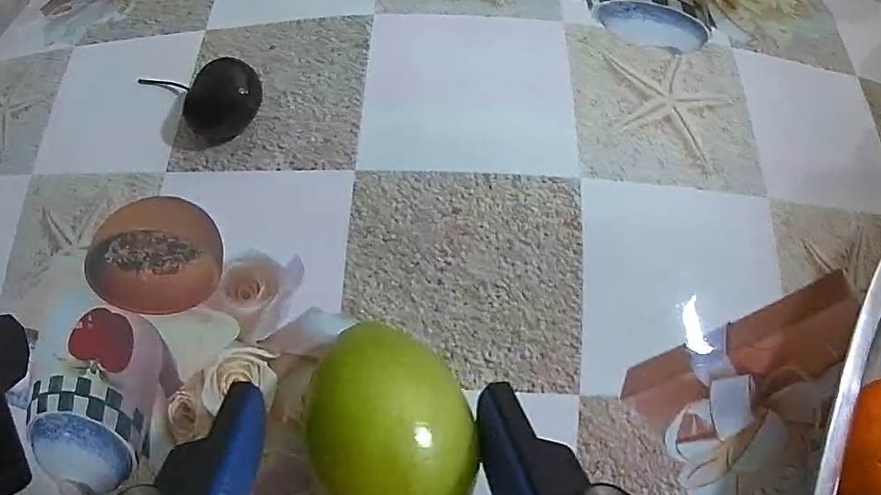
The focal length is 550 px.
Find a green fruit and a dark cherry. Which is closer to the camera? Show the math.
Green fruit: pixel (390, 421), depth ~ 10.5 cm
Dark cherry: pixel (226, 91), depth ~ 15.6 cm
Depths: 10.5 < 15.6
Answer: green fruit
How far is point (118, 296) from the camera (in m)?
0.161
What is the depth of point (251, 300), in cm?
15.3
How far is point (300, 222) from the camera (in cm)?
15.8
